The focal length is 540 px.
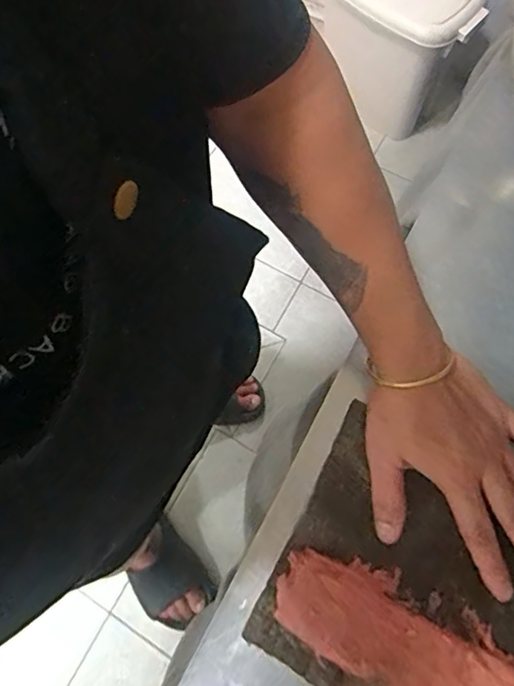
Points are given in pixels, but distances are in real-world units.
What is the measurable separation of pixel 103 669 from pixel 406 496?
95.8cm

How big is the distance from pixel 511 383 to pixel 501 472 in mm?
80

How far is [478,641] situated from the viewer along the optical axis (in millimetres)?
423

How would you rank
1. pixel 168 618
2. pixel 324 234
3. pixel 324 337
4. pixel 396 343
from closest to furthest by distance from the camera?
1. pixel 324 234
2. pixel 396 343
3. pixel 168 618
4. pixel 324 337

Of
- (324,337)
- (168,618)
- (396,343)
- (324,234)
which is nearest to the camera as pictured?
(324,234)

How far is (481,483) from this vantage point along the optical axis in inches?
16.38

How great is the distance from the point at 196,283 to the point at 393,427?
47.2 cm

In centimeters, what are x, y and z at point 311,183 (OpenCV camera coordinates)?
(3.4, -9.9, 32.4)

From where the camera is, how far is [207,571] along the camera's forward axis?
1211mm

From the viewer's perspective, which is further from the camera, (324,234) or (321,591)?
(321,591)

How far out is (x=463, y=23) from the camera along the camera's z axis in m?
1.03

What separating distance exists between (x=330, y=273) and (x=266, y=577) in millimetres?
233

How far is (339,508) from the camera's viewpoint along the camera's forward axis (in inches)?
17.49

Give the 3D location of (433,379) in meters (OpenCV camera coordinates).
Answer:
(0.131, 0.024, 0.413)

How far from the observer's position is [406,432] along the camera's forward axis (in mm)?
420

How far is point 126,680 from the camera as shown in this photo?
1163 millimetres

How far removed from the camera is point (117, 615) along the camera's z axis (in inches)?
47.19

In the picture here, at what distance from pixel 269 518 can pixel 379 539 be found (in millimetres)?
87

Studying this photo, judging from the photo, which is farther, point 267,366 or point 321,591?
point 267,366

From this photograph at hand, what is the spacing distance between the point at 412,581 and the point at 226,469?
33.79 inches

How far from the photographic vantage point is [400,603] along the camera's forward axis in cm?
42.9

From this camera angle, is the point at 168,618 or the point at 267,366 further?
the point at 267,366

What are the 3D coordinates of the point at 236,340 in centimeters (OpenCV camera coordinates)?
(-2.9, -1.1, 83.2)
